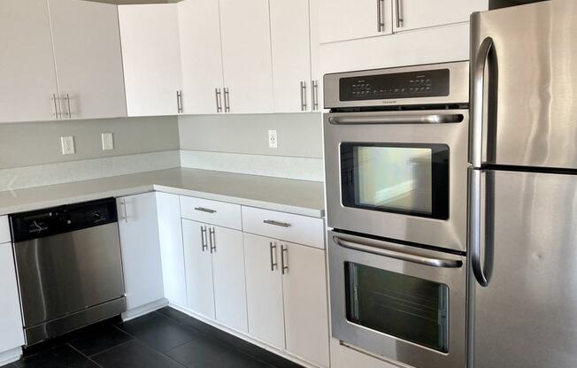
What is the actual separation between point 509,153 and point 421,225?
1.52 feet

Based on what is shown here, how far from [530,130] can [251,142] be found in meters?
2.28

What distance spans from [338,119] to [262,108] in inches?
36.4

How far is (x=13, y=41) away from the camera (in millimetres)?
2898

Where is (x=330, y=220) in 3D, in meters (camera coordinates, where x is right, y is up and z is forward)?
(0.19, -0.16, 2.21)

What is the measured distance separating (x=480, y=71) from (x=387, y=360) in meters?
1.24

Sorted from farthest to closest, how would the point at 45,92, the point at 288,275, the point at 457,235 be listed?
the point at 45,92, the point at 288,275, the point at 457,235

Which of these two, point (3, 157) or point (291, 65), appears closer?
point (291, 65)

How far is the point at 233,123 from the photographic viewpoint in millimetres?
3637

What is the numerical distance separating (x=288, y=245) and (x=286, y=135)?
0.99 metres

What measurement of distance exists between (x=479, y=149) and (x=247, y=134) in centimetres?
219

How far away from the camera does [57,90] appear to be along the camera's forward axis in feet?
10.2

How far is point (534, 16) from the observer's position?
1414 mm

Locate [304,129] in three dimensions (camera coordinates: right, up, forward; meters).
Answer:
(0.10, 0.34, 3.16)

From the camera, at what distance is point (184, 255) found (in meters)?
3.20

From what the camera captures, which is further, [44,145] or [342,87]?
[44,145]

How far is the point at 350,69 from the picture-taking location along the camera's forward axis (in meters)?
2.03

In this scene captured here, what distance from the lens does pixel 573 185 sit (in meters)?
1.40

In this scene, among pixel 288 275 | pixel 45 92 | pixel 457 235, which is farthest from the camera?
pixel 45 92

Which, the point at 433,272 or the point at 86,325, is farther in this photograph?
the point at 86,325

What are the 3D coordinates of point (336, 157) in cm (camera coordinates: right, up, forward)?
(20, 11, 211)

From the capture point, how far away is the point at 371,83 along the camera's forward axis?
1931 mm

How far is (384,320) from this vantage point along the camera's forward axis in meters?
2.09
